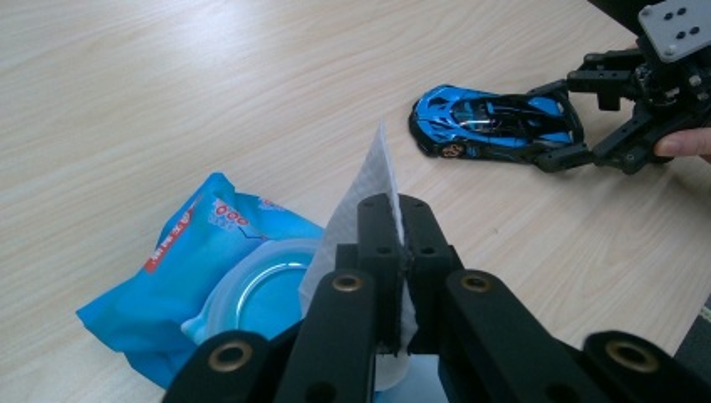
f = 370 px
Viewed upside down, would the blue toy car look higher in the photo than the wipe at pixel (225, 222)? no
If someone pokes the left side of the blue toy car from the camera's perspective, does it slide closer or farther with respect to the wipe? farther
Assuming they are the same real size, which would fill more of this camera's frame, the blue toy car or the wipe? the wipe
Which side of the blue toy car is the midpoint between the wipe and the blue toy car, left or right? left
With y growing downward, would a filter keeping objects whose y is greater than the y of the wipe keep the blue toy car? no
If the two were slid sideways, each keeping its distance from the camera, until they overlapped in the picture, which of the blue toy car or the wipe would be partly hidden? the blue toy car
